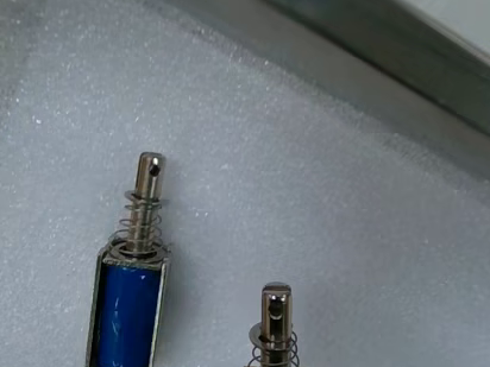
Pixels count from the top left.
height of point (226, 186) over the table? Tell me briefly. Point (226, 186) is 0.0 cm above the table.
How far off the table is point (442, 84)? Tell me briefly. Measured up from the table, point (442, 84) is at 2.6 cm.
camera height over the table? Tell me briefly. The lens's height over the table is 11.0 cm.
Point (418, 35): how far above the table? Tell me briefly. Point (418, 35) is 2.6 cm above the table.
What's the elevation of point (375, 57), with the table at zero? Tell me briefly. Measured up from the table, point (375, 57) is at 2.4 cm.
